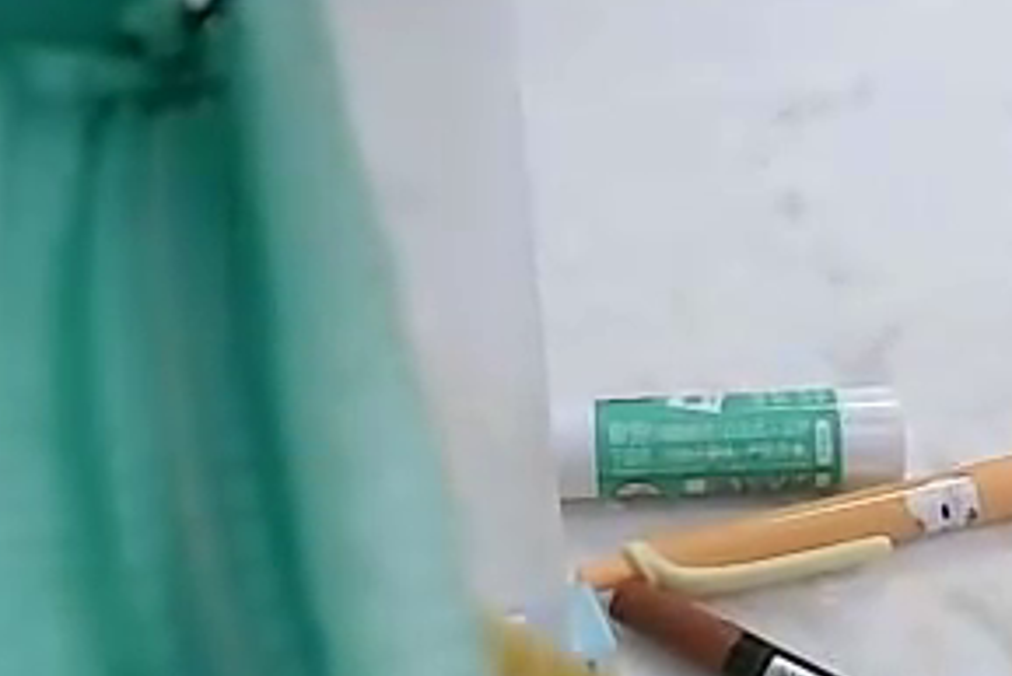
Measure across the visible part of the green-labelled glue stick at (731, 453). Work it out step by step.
True span ≈ 2.0 cm
Opposite edges: (730, 392), (733, 494)
Span in the image = sqrt((733 - 730)^2 + (494 - 392)^2) = 102 px
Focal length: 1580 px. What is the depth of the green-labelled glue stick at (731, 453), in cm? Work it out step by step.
Depth = focal length * true span / span in the image = 1580 * 2.0 / 102 = 31.0 cm
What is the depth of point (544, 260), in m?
0.381
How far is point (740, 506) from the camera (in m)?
0.316
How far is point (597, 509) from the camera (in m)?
0.319
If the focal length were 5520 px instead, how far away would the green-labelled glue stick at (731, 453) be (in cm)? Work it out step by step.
Depth = focal length * true span / span in the image = 5520 * 2.0 / 102 = 108.2 cm
